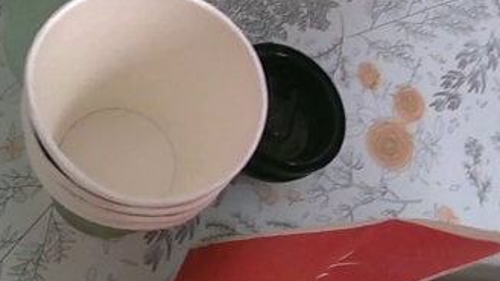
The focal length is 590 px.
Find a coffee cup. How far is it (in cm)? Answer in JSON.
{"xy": [145, 110], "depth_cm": 31.4}
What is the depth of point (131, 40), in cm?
25.8
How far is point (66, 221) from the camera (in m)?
0.34
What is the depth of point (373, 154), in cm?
43.4
